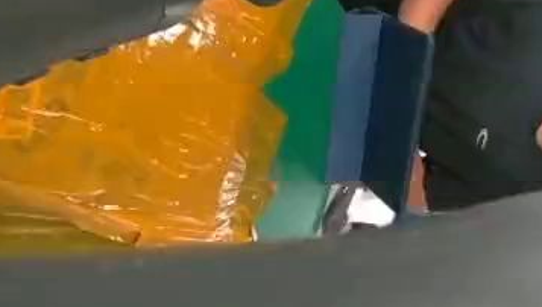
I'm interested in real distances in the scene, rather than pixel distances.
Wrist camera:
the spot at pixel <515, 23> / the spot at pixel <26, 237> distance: 0.835 m
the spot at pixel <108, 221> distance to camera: 0.458 m
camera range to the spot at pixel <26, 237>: 0.396 m
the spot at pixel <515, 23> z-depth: 0.991 m
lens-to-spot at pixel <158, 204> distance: 0.523 m
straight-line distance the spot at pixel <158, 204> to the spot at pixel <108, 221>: 0.069 m
